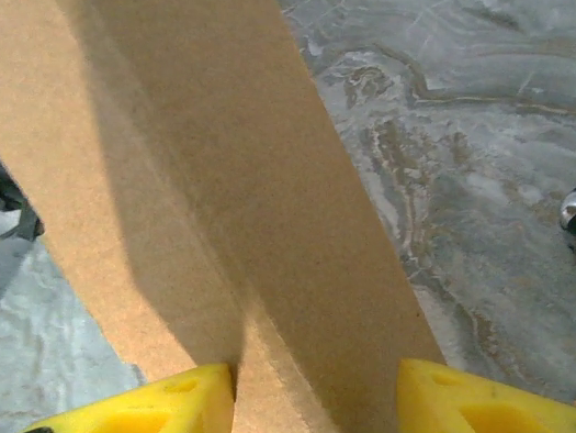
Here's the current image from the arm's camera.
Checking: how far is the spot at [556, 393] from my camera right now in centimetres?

25.2 centimeters

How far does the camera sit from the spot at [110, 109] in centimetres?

7.5 centimeters

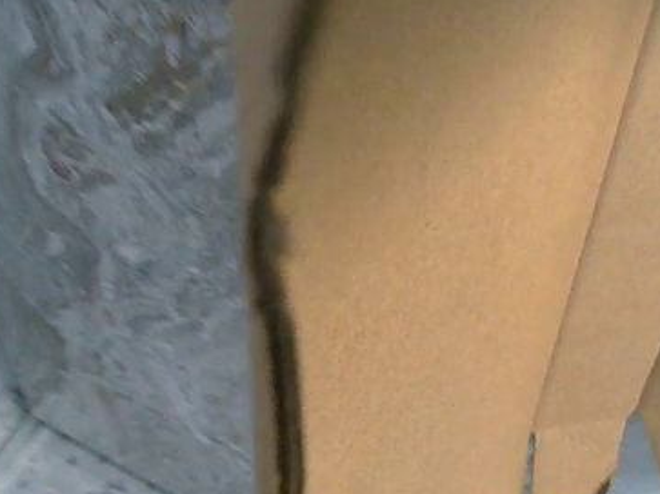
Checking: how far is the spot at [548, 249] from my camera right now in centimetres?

19.9 centimeters

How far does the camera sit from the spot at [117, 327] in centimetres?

49.6 centimeters

